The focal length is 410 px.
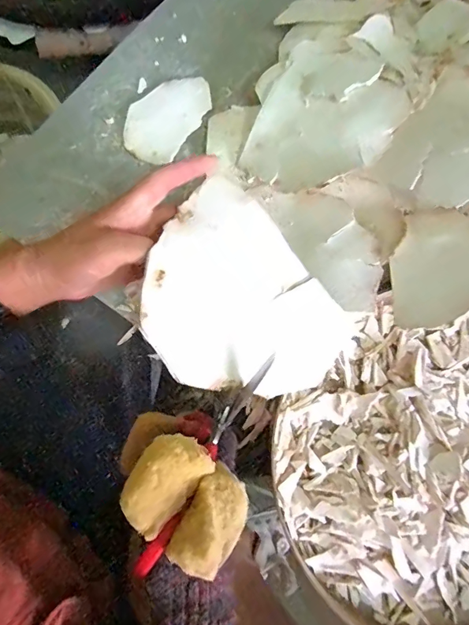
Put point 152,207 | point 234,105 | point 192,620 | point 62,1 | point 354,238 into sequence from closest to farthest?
point 192,620 → point 152,207 → point 354,238 → point 234,105 → point 62,1

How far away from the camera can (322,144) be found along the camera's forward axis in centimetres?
39.6

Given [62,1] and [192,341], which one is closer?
[192,341]

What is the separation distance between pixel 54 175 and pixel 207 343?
29.3cm

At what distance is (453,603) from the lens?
1.124 ft

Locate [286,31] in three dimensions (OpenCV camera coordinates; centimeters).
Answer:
(6.2, -33.6, 48.7)

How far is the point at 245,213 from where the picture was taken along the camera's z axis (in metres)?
0.326

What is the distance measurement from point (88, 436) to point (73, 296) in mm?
189

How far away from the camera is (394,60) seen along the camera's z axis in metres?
0.384

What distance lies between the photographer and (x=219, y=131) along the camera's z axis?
1.495 ft

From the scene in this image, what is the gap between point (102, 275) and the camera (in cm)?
30.5

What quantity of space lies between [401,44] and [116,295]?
0.380 meters

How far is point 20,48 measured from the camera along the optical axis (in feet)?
2.885

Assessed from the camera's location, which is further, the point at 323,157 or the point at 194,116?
the point at 194,116

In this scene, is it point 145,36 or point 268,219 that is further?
point 145,36

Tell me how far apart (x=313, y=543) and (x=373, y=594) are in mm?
60

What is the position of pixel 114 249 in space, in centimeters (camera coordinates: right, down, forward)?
(-8.7, -4.6, 29.5)

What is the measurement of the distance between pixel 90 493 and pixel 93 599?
12.2 cm

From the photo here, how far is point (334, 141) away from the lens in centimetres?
39.2

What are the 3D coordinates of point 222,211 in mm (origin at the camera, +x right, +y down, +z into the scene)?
(-10, -80, 322)

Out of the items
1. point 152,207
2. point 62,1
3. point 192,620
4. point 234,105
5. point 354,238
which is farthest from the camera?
point 62,1

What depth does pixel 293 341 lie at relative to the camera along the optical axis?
32.1cm

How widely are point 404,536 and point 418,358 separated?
155 mm
